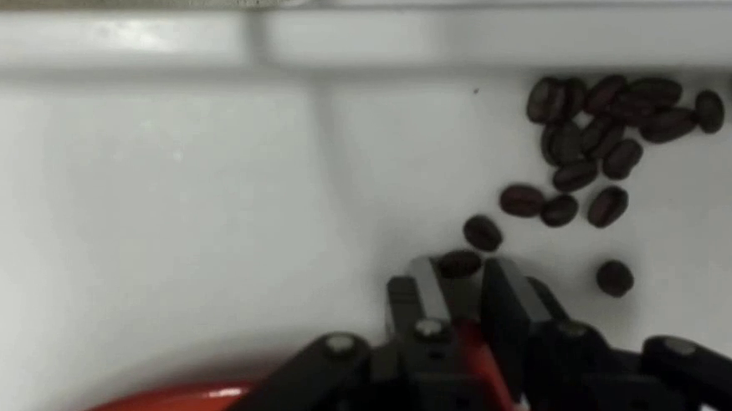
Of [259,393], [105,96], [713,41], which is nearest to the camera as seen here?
[259,393]

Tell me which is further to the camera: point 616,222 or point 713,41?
point 616,222

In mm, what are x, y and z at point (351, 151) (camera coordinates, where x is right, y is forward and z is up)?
(-4, 154, 13)

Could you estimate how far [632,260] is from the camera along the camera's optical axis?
160 millimetres

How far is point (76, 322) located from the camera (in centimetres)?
16.5

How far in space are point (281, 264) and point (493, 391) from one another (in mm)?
76

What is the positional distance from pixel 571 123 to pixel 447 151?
30mm

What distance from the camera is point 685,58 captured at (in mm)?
131

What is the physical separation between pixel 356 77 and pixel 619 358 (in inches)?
3.30

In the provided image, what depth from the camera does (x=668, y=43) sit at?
129 millimetres

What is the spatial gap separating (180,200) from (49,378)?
6.6 cm

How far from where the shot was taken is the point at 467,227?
0.158 meters

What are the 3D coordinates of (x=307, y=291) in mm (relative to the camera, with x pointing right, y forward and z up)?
(-16, 164, -23)

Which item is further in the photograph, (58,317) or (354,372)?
(58,317)

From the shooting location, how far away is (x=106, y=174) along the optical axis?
6.09 inches

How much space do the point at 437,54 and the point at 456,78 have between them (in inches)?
0.75

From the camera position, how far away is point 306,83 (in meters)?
0.148

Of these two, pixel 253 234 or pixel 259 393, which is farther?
pixel 253 234

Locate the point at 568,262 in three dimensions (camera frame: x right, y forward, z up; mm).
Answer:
(52, 161, -15)

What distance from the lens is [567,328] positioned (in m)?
0.128

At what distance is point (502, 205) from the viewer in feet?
0.509

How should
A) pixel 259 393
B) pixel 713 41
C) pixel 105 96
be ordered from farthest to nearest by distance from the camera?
pixel 105 96 > pixel 713 41 > pixel 259 393

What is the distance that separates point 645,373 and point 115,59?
12.6 cm
